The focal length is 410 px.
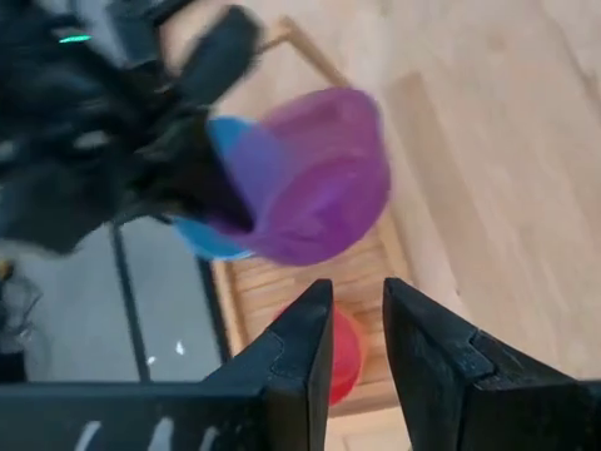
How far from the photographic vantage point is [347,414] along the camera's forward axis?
0.46 meters

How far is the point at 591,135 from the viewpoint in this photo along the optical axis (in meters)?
0.38

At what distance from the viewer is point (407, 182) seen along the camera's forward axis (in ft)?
1.53

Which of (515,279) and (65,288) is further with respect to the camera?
(65,288)

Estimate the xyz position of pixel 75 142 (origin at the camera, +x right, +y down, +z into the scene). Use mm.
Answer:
(-93, -35, 175)

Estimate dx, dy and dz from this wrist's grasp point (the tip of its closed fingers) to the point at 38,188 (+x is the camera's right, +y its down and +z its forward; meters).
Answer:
(-0.121, -0.035, 0.058)

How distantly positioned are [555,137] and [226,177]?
0.35 meters

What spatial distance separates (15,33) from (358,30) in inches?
16.84

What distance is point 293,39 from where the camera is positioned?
375 mm

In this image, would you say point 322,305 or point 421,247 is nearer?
point 322,305

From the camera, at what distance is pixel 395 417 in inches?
16.66

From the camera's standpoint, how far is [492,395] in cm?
5.2

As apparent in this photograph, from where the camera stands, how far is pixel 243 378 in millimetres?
59

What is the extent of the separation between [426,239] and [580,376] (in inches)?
7.86

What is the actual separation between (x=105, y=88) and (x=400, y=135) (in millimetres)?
356

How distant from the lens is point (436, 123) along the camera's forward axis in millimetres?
459

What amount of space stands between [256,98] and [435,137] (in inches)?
10.41

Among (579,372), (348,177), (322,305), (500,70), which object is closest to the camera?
(322,305)

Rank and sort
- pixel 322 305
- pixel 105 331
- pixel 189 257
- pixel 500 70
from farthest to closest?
pixel 105 331 > pixel 189 257 > pixel 500 70 > pixel 322 305

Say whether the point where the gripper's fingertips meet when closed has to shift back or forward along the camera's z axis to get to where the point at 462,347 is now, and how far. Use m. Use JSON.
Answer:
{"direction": "back", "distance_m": 0.042}

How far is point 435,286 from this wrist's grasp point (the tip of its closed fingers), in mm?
360

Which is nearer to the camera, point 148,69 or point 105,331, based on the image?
point 148,69

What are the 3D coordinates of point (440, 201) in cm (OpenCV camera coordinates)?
(15.8, -2.8, 44.8)

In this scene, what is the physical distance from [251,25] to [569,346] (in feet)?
1.31

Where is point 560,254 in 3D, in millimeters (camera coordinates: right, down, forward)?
(260, 29, 386)

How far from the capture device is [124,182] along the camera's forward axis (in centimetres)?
21.5

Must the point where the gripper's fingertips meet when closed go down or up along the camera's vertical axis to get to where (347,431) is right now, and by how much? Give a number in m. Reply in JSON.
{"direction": "down", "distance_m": 0.212}
